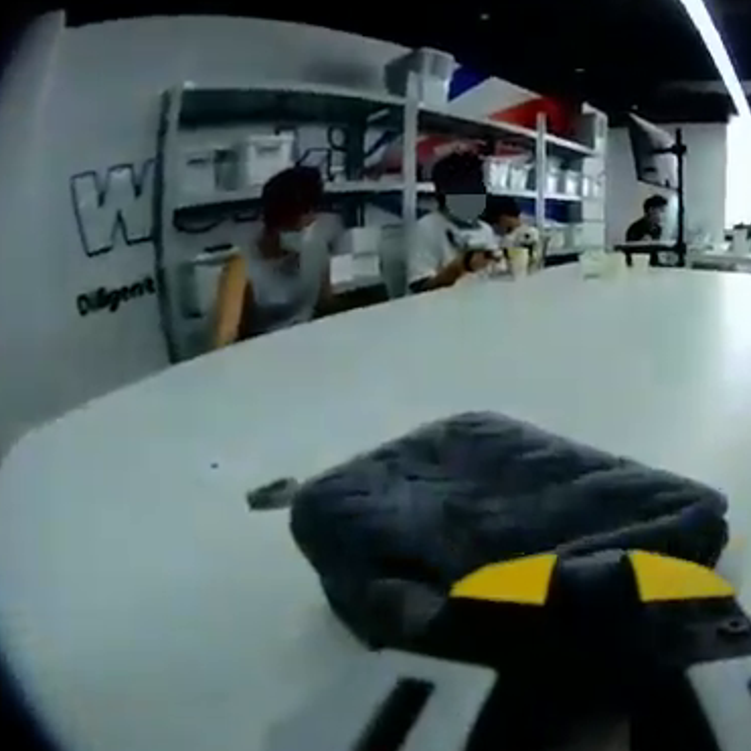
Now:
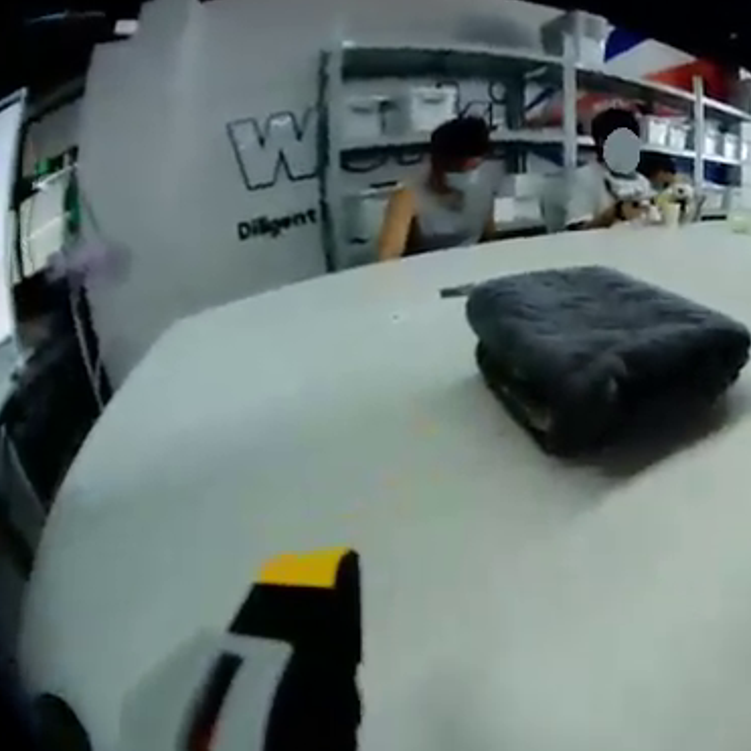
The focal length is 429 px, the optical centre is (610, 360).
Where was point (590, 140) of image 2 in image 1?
[430, 187]
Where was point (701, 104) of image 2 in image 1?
[543, 141]
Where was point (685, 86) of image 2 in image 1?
[528, 123]
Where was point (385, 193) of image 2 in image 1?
[219, 259]
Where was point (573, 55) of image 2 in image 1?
[417, 95]
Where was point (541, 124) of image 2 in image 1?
[380, 171]
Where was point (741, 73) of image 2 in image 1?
[584, 108]
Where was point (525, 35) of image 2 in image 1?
[369, 74]
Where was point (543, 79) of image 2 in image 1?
[384, 122]
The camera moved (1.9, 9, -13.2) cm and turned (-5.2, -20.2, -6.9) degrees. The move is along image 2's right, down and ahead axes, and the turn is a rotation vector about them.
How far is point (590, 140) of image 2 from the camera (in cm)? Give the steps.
In image 1: (430, 187)
Lens distortion: too large to triangulate
Depth ≈ 297.2 cm
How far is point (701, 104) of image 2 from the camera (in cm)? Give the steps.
In image 1: (543, 141)
Lens distortion: too large to triangulate
Depth ≈ 386.2 cm
